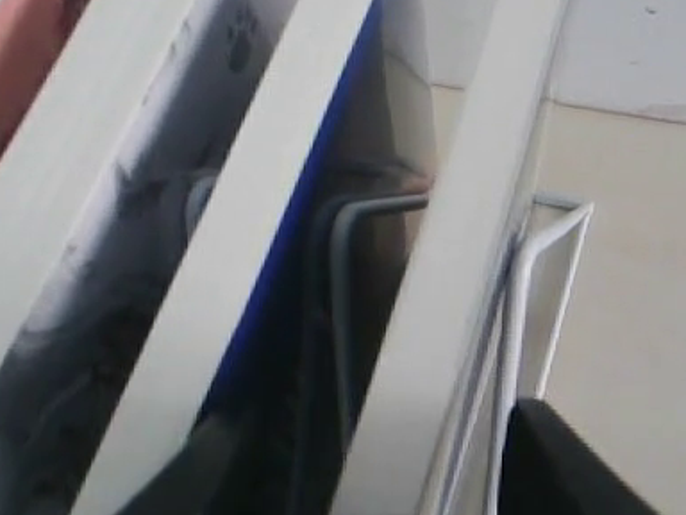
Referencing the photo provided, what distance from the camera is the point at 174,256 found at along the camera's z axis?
0.165 meters

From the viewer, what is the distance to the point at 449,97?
1.231 feet

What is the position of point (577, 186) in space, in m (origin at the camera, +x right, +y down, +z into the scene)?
(0.093, -0.028, 0.343)

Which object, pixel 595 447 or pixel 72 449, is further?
pixel 595 447

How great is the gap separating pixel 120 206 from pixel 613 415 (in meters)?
0.219

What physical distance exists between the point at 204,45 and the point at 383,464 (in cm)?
8.7

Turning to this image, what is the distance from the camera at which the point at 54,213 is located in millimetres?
138

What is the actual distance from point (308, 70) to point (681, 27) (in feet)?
0.644

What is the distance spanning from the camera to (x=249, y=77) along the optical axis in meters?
0.178

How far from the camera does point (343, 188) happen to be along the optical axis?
0.162 metres

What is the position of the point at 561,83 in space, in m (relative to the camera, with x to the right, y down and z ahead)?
(0.086, -0.069, 0.342)

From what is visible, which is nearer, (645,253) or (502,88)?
(502,88)

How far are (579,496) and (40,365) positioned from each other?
83mm

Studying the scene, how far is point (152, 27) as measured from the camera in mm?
150

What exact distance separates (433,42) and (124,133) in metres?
0.229

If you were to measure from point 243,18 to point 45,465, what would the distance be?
8.7cm

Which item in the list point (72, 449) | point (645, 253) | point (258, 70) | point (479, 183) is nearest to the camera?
point (479, 183)

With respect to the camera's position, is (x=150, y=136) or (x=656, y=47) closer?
(x=150, y=136)

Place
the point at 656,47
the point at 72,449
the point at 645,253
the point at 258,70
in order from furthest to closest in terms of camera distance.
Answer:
the point at 645,253
the point at 656,47
the point at 258,70
the point at 72,449

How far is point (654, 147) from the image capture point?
1.120ft

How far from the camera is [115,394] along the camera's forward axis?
6.14 inches

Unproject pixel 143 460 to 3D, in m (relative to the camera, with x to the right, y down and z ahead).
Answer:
(-0.027, 0.027, 0.123)

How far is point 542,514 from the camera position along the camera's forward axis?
9.8 cm
